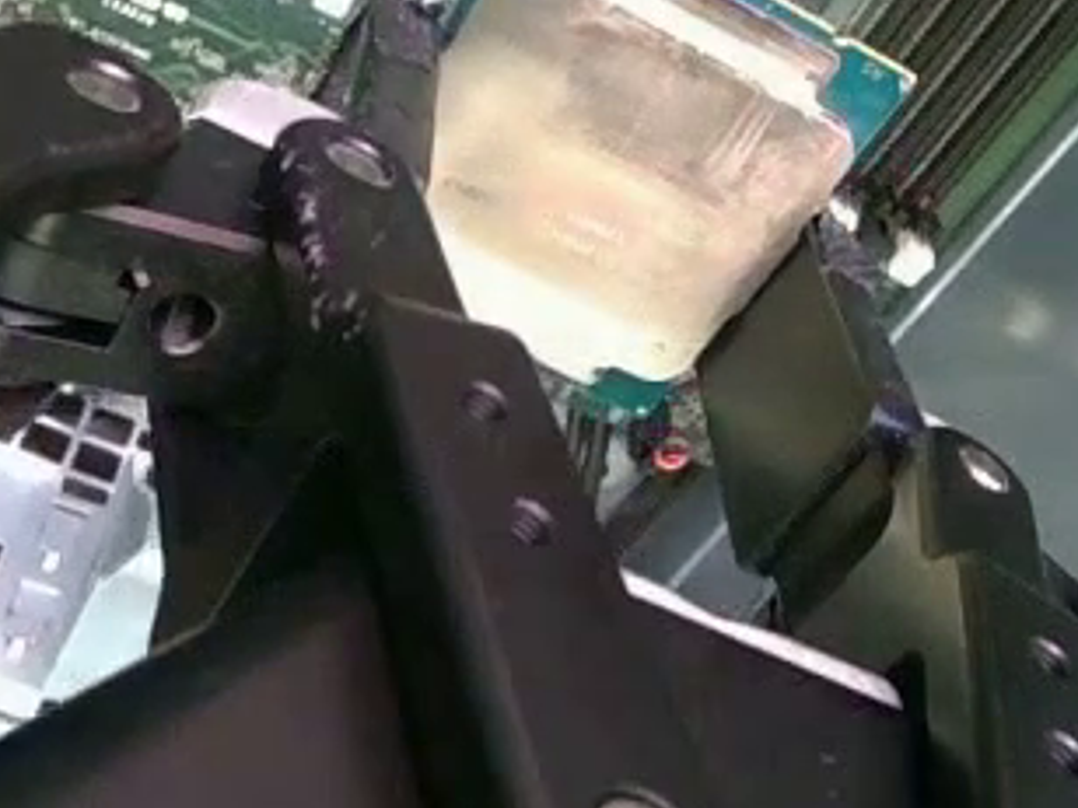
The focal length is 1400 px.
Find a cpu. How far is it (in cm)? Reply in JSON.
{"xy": [635, 148], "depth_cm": 14.1}
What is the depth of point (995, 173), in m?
0.302
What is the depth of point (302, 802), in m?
0.064
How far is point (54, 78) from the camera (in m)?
0.101
